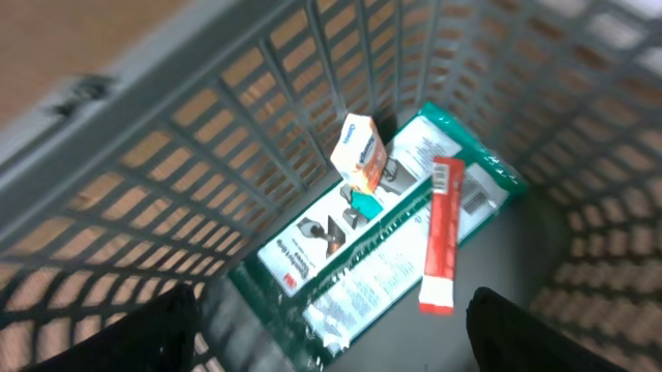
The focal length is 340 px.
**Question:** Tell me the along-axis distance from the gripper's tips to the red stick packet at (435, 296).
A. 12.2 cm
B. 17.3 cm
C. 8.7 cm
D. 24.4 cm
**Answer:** B.

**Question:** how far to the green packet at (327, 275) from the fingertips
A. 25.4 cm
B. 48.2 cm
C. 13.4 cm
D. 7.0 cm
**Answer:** A.

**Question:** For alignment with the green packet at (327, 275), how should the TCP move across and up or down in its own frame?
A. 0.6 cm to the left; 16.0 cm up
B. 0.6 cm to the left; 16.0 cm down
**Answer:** B.

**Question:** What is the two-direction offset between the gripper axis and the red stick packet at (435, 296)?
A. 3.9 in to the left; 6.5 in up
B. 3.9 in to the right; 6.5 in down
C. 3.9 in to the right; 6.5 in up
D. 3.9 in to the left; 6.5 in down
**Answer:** B.

